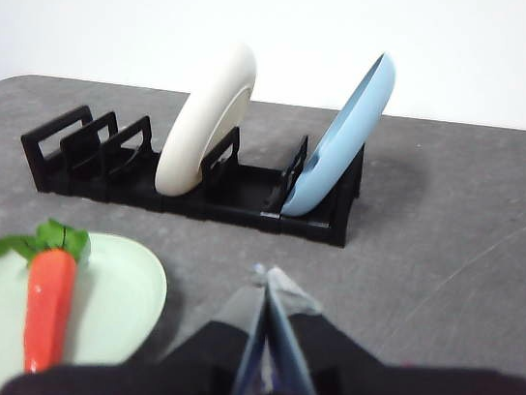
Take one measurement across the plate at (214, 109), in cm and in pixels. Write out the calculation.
Physical size ≈ 17.9 cm
Edges: (161, 192), (251, 51)
Apparent size = √((251 - 161)² + (192 - 51)²) = 167 px
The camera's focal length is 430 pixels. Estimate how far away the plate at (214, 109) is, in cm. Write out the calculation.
Depth = focal length · physical size / apparent size = 430 · 17.9 / 167 = 46.1 cm
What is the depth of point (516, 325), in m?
0.37
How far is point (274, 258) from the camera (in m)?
0.45
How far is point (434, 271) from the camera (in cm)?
42.5
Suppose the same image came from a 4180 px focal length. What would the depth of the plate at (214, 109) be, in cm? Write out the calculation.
Depth = focal length · physical size / apparent size = 4180 · 17.9 / 167 = 448.0 cm
